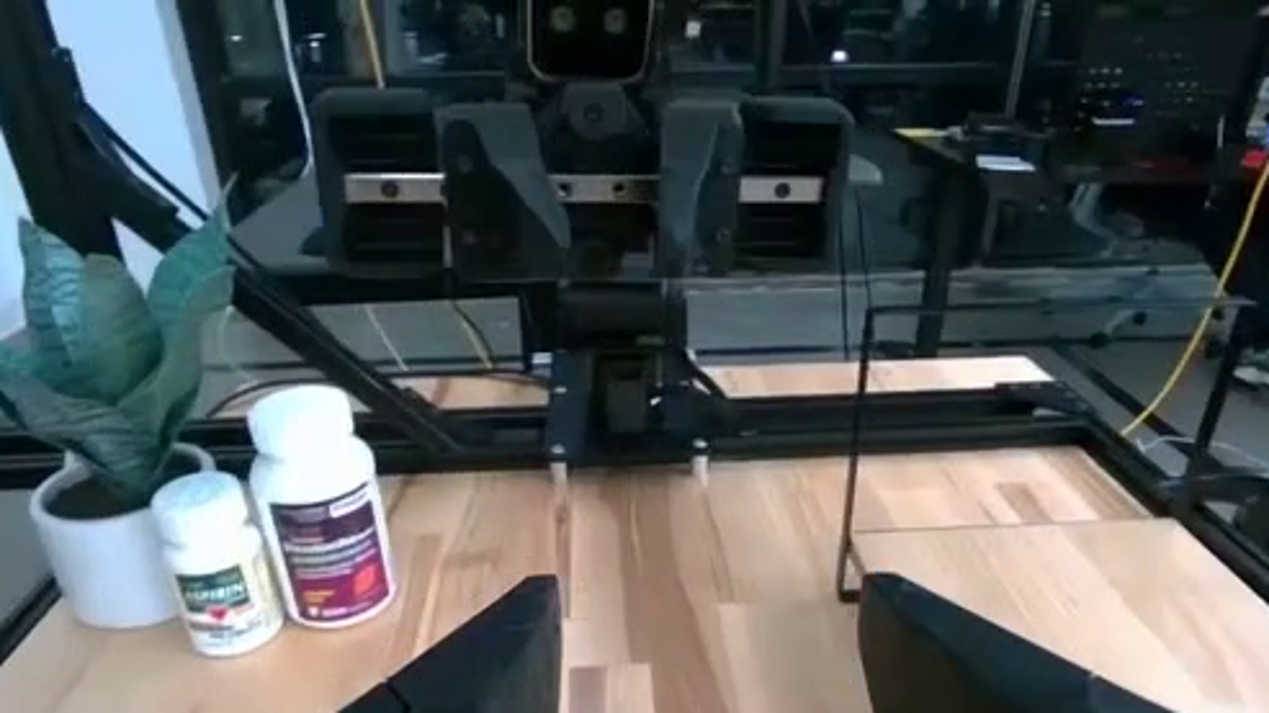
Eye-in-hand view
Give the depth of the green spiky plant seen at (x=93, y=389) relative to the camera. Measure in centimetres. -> 43.8 cm
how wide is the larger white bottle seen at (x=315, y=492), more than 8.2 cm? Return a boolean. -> false
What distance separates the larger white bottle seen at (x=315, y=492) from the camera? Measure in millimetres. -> 434 mm
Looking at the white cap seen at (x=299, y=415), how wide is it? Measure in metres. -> 0.051 m
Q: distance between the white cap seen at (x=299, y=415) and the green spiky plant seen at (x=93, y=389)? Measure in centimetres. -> 11.3 cm
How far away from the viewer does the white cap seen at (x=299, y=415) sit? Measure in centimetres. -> 43.3 cm
